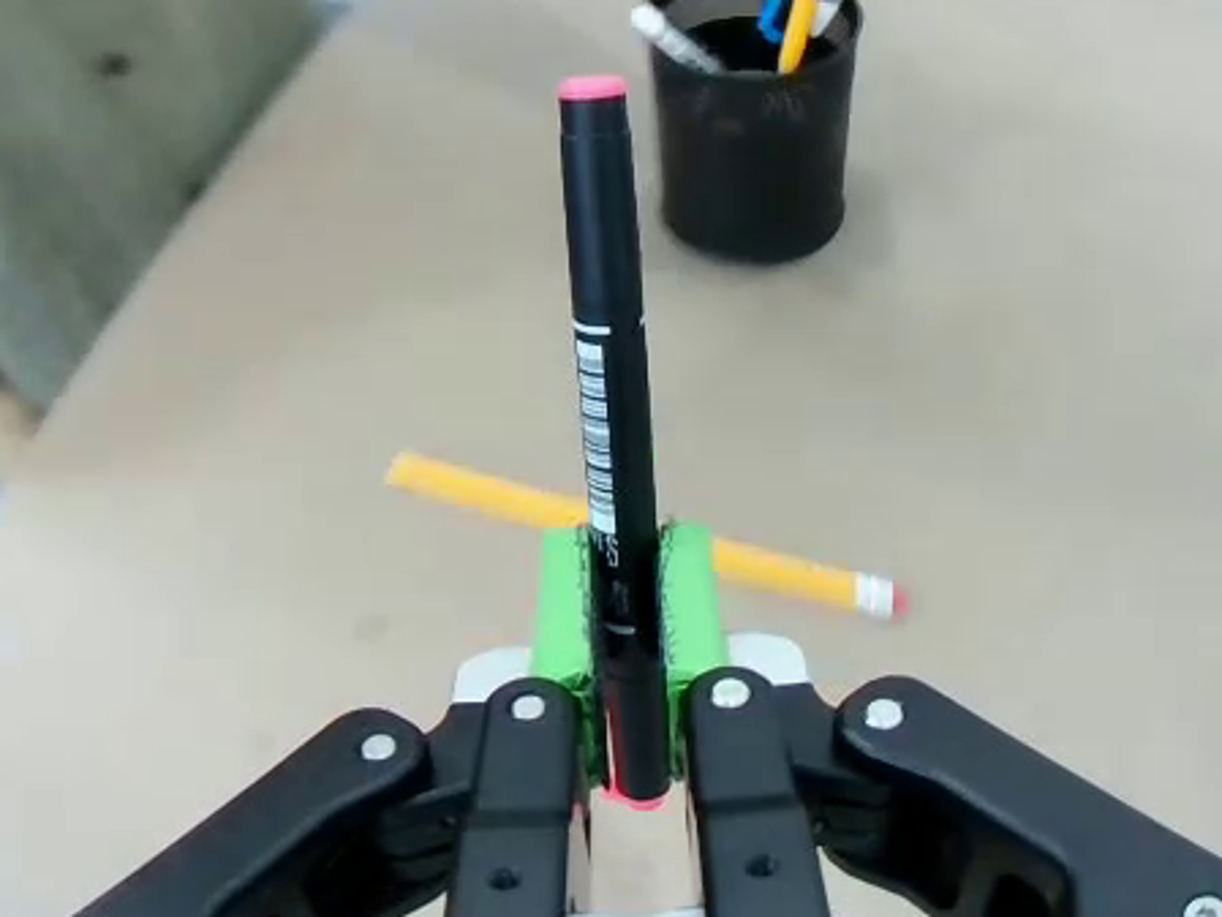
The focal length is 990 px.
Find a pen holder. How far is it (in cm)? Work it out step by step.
Position in the image: (755, 140)
Edge pixels: (657, 111), (847, 111)
Apparent size = 847 - 657 = 190 px
Real size ≈ 7.3 cm
Depth = focal length * real size / apparent size = 990 * 7.3 / 190 = 38.0 cm
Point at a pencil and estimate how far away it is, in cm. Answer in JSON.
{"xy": [766, 570], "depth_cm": 31.4}
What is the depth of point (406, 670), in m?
0.307
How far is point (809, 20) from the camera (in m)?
0.355
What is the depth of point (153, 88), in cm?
47.1
